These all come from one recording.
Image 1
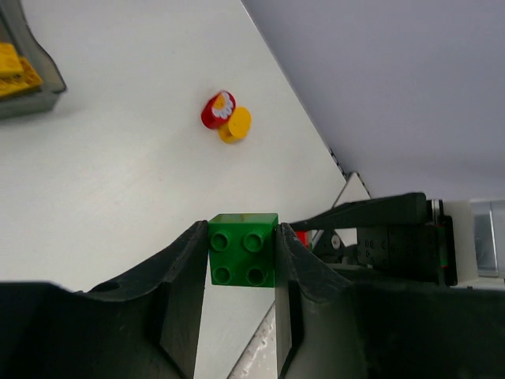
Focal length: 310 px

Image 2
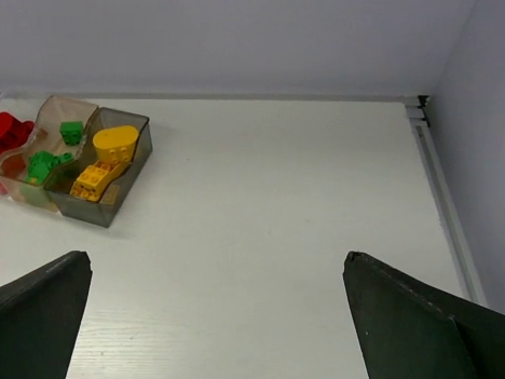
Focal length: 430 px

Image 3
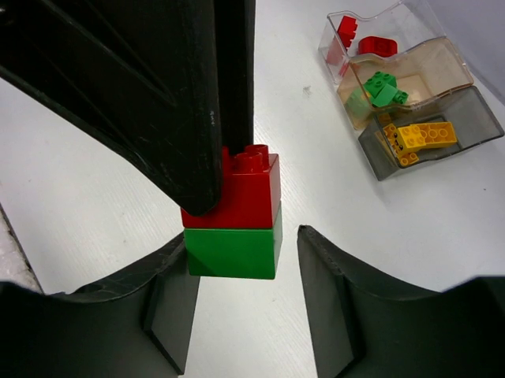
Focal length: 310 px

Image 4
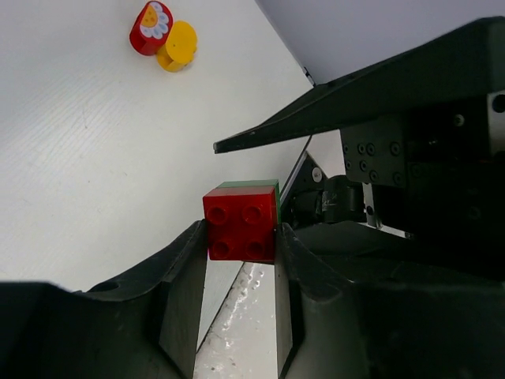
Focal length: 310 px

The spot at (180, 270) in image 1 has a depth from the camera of 3.6 in.
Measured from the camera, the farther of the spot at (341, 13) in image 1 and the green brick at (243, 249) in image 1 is the spot at (341, 13) in image 1.
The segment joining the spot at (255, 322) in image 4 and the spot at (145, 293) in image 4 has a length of 18.1 in.
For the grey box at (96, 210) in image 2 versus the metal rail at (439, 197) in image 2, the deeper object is the metal rail.
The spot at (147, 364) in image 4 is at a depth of 2.8 in.
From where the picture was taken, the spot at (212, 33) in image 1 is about 21.9 in away.
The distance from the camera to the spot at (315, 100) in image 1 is 28.4 in.
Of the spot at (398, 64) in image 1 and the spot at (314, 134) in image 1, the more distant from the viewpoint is the spot at (314, 134) in image 1.
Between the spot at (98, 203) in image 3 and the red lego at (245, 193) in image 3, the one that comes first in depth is the red lego at (245, 193) in image 3.
